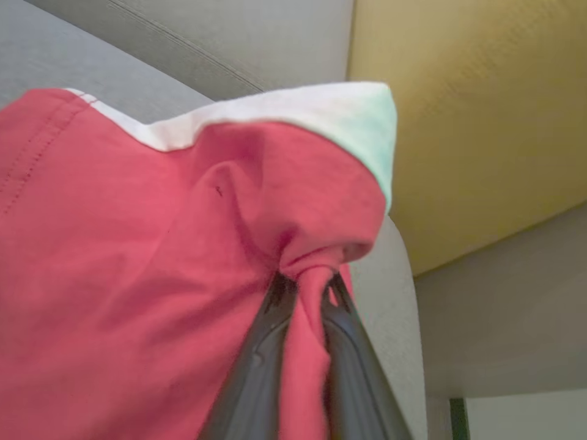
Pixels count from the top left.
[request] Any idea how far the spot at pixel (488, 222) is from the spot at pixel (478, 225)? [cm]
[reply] approx 1.5 centimeters
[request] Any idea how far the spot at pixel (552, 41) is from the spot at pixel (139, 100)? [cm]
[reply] approx 38.9 centimeters
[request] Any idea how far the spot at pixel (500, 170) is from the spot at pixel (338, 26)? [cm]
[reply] approx 48.6 centimeters
